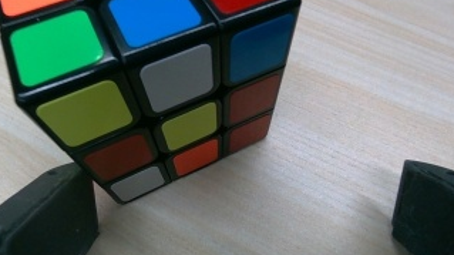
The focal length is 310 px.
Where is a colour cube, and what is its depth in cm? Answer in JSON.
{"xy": [148, 57], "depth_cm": 5.1}
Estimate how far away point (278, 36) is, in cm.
6.1
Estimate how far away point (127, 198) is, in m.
0.099
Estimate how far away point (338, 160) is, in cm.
10.9
